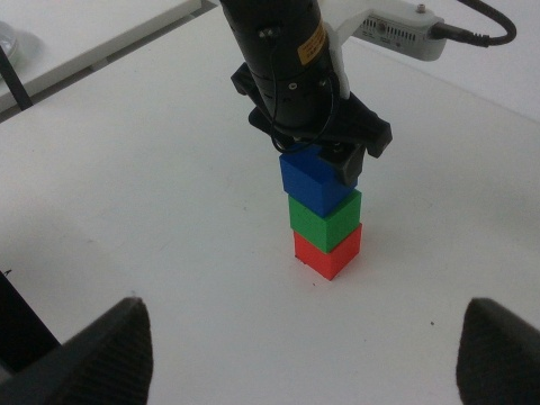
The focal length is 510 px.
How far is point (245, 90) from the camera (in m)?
0.40
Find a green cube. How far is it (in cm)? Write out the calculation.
Pixel: (325, 231)
Endpoints: (292, 226), (359, 219)
Size in pixels = sqrt((359 - 292)^2 + (226 - 219)^2) = 67 px
Actual size: about 6.6 cm
Depth = focal length * actual size / size in pixels = 510 * 6.6 / 67 = 50.2 cm
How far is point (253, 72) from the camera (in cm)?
32.2
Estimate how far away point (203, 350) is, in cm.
48.6
